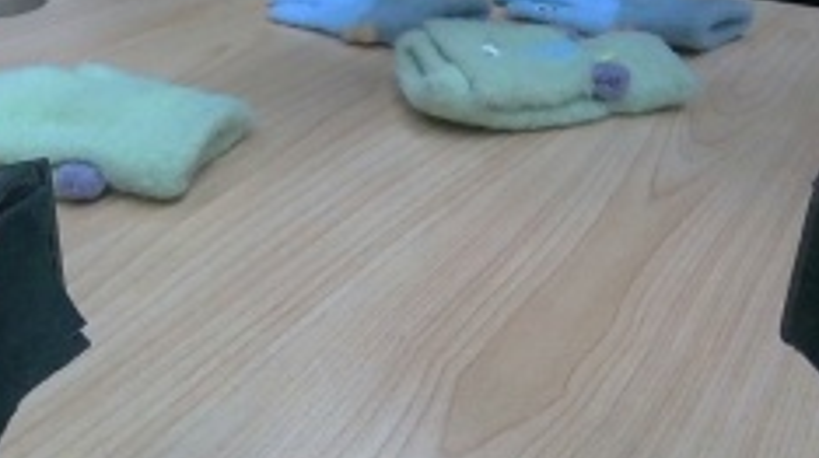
In the frame, is the soft green fuzzy cloth toy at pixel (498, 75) to the right or to the left of the sock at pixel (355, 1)?
right

is the soft green fuzzy cloth toy down or up from the sock in the photo? one word answer
down

